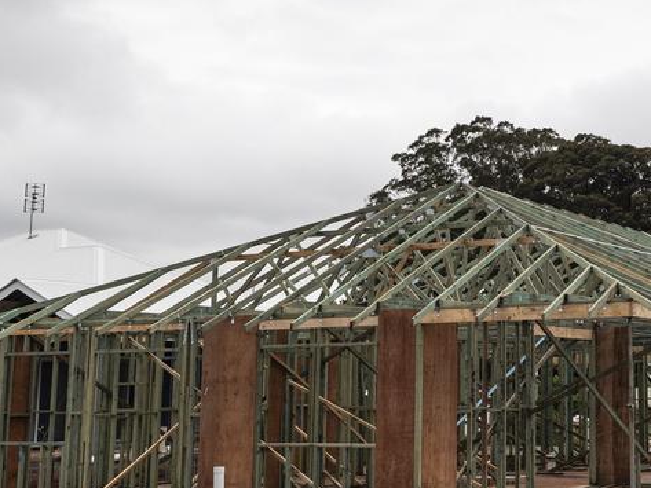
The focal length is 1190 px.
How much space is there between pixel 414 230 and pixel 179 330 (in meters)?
3.65

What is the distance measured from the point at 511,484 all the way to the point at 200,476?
5.75 meters

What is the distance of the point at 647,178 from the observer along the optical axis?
138 feet

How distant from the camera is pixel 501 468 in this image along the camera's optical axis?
636 inches

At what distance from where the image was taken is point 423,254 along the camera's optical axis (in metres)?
17.5

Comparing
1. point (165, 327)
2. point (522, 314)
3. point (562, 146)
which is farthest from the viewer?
point (562, 146)

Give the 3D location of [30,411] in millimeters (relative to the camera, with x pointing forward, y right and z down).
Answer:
(17816, -4013, 2319)

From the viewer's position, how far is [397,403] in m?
14.5

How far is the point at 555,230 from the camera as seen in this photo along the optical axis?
17.5m

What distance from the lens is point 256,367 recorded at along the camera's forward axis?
15.7 m

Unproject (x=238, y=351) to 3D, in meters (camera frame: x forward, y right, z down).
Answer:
(15.66, -1.05, 1.35)

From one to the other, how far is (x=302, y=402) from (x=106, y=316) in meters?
2.93

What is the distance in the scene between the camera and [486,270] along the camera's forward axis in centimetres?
1557

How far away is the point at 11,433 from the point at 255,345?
14.2 ft

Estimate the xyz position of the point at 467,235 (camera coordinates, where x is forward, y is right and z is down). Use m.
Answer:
(16.49, 1.96, -0.11)

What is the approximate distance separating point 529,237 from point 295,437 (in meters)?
4.39

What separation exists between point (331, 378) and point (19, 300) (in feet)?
36.3

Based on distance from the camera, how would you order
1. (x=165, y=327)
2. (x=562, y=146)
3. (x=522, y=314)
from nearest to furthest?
(x=522, y=314) → (x=165, y=327) → (x=562, y=146)

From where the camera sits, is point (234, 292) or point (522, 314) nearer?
point (522, 314)

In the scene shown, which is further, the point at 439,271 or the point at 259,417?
the point at 439,271

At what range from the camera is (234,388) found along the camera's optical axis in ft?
51.5

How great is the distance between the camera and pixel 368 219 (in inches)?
721

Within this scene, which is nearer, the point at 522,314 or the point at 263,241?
the point at 522,314
